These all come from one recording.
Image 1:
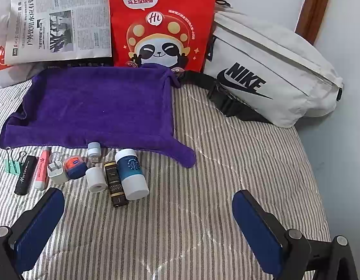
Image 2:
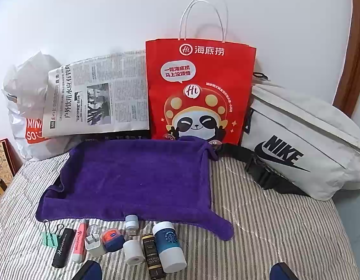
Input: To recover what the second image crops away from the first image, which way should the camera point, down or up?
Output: Down.
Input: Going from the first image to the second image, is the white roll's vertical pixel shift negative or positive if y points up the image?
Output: Negative.
